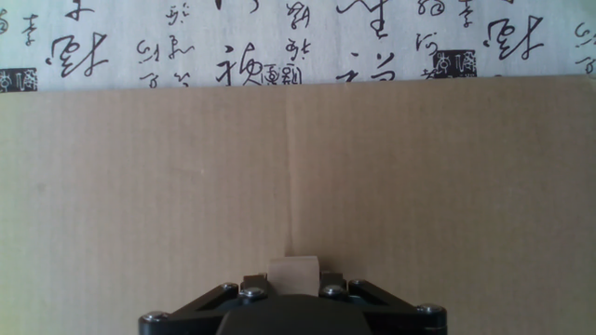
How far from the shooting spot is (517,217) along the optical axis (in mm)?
285

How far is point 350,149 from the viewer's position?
287 mm

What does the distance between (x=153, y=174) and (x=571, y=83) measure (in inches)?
11.58

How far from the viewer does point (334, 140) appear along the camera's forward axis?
288mm

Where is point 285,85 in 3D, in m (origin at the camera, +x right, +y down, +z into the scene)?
(-0.011, -0.054, 0.291)

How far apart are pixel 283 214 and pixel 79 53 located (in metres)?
0.18

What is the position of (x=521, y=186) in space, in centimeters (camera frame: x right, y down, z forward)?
(14.9, 1.5, 28.6)

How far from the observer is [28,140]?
0.938 feet

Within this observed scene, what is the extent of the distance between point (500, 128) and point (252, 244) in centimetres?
18.6

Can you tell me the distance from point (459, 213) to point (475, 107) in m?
0.07

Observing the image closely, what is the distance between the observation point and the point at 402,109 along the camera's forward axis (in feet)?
0.95

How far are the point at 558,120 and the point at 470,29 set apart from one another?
8.7 centimetres

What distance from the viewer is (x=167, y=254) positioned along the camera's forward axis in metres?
0.28

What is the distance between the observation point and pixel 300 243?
283 mm

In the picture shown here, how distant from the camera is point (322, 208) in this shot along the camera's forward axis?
28.4cm

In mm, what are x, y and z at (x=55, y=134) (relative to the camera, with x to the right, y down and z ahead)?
(-166, -20, 287)

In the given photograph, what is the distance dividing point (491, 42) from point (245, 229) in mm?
216

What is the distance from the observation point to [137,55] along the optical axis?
0.30 meters
